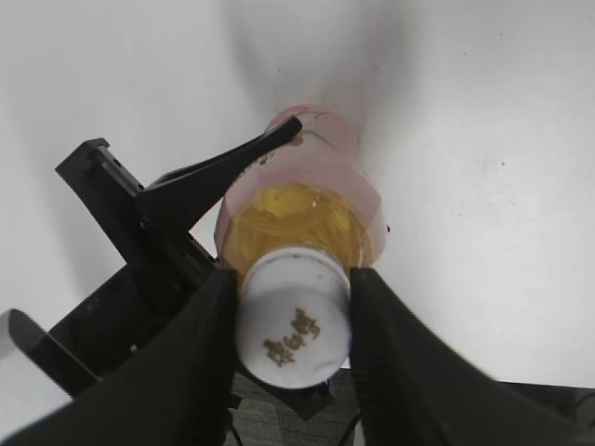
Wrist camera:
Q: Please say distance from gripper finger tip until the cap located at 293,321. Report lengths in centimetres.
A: 1.1 cm
